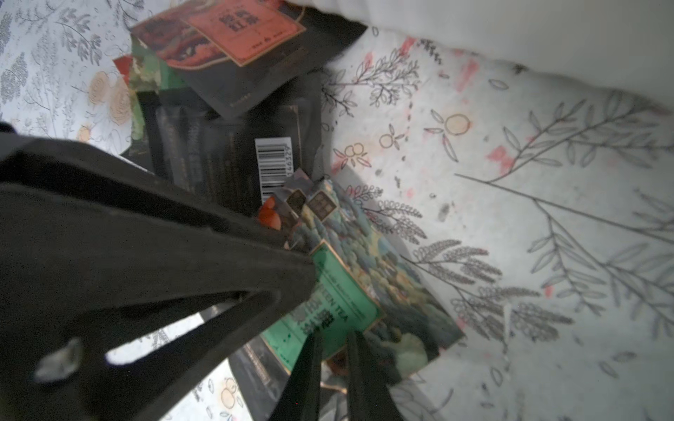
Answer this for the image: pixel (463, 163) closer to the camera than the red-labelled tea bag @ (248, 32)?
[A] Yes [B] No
[A]
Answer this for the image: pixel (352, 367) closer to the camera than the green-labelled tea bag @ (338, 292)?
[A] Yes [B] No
[A]
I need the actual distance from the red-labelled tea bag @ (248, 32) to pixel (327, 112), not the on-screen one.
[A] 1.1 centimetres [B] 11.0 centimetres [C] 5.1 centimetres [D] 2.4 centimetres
[C]
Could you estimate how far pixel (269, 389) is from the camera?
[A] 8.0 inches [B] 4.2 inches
[B]
